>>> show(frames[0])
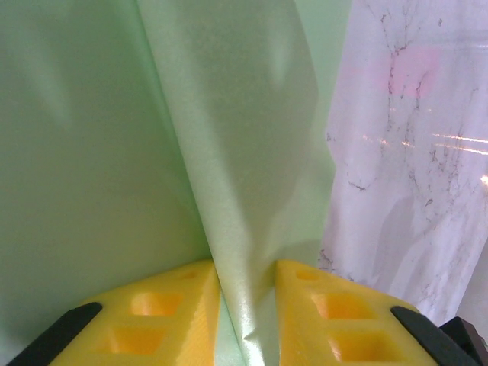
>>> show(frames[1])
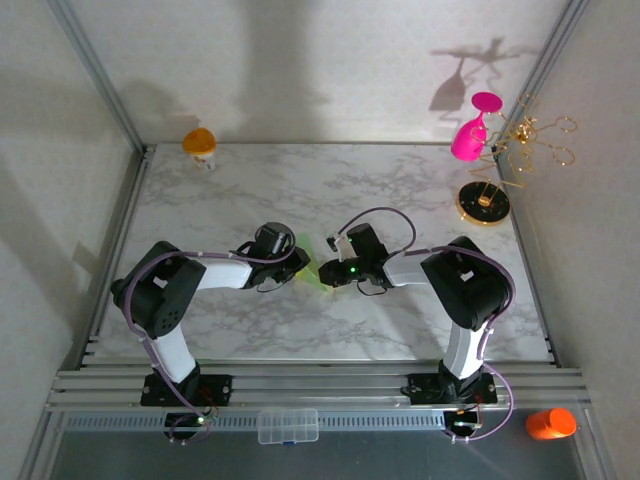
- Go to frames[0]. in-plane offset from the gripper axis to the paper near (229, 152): Left by 5 millimeters, up by 41 millimeters
